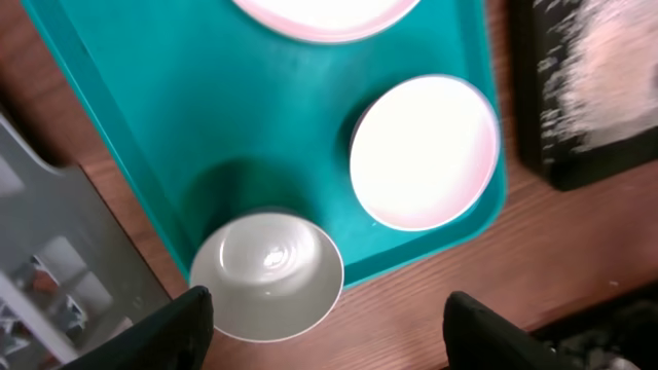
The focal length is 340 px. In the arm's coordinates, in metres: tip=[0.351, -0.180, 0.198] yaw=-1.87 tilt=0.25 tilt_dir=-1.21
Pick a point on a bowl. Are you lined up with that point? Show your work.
Bowl: at (268, 262)
Spot straight below the gripper: (282, 155)
Error right in the picture ≈ -0.016 m
Error up in the picture ≈ -0.100 m
Picture right, in the arm's axes = (cos(yaw), sin(yaw)) = (cos(-1.87), sin(-1.87)) = (-0.295, -0.956)
Picture up, in the arm's axes = (-sin(yaw), cos(yaw)) = (0.956, -0.295)
Move = error right × picture right + error up × picture up = -0.016 × (-0.295, -0.956) + (-0.100) × (0.956, -0.295) = (-0.091, 0.045) m
Goal = tip + move = (0.351, -0.180) + (-0.091, 0.045) = (0.260, -0.135) m
Distance to move = √((-0.091)² + 0.045²) = 0.102 m
Lined up (within 0.02 m)? 0.102 ≥ 0.02, so no
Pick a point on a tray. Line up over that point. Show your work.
Tray: at (224, 104)
Spot straight below the gripper: (282, 155)
Error right in the picture ≈ -0.045 m
Error up in the picture ≈ 0.043 m
Picture right, in the arm's axes = (cos(yaw), sin(yaw)) = (cos(-1.87), sin(-1.87)) = (-0.295, -0.956)
Picture up, in the arm's axes = (-sin(yaw), cos(yaw)) = (0.956, -0.295)
Move = error right × picture right + error up × picture up = -0.045 × (-0.295, -0.956) + 0.043 × (0.956, -0.295) = (0.054, 0.030) m
Goal = tip + move = (0.351, -0.180) + (0.054, 0.030) = (0.405, -0.150) m
Distance to move = √(0.054² + 0.030²) = 0.062 m
Lined up to begin with (within 0.02 m)? 0.062 ≥ 0.02, so no
